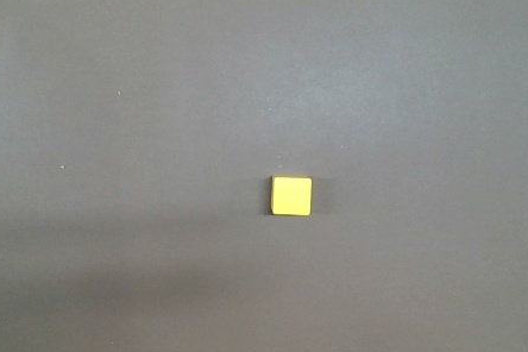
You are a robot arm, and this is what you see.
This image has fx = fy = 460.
What does the yellow block measure across? (in mm)
54
